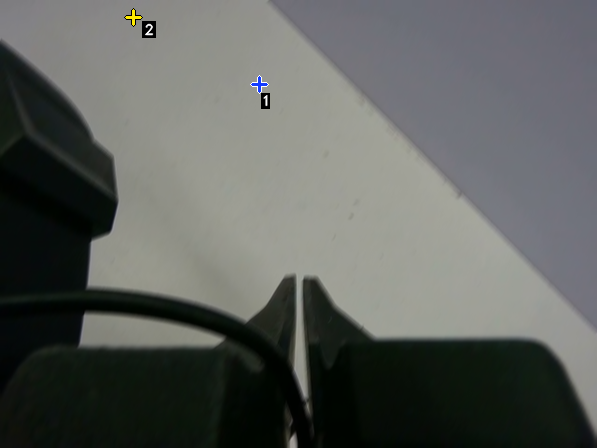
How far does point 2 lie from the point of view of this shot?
21.9 inches

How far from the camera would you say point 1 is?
22.8 inches

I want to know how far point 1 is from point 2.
8.4 inches

